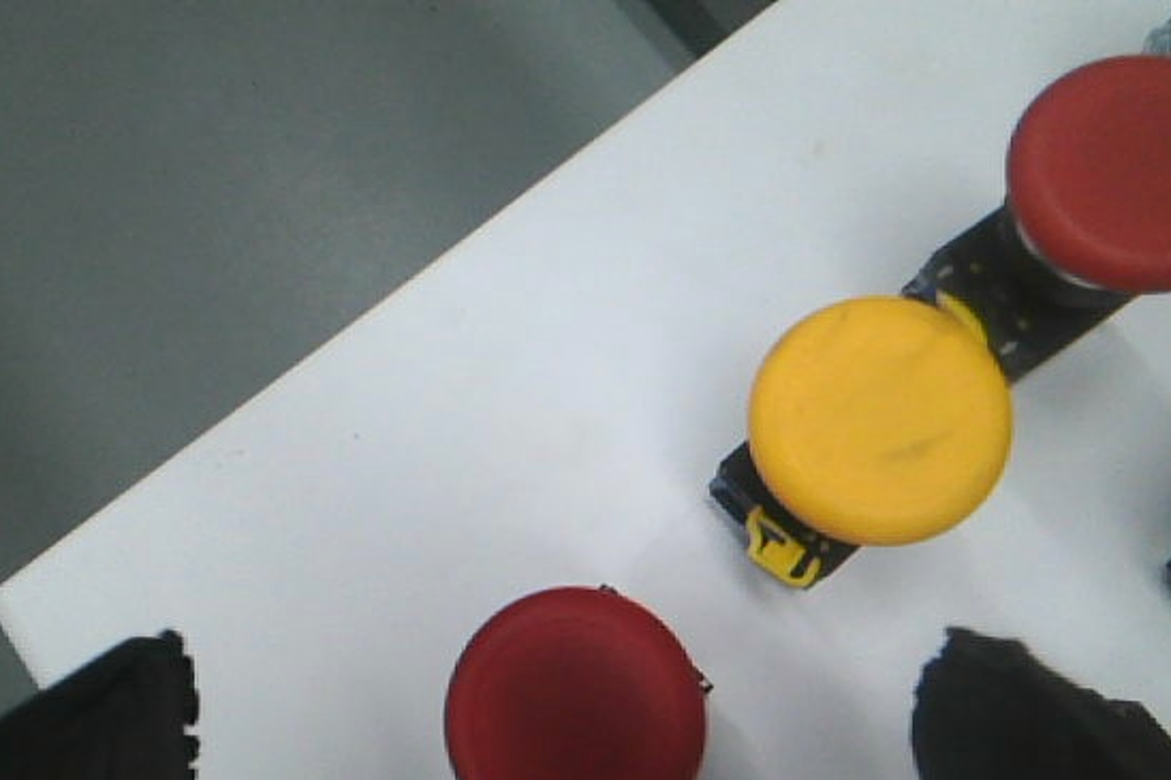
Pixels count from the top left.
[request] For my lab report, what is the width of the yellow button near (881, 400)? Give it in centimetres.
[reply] 3.7 centimetres.
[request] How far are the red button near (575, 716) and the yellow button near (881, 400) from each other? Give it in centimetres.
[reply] 6.5 centimetres.
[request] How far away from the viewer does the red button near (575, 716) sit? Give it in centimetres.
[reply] 15.1 centimetres.
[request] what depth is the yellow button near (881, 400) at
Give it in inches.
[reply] 6.2 inches.
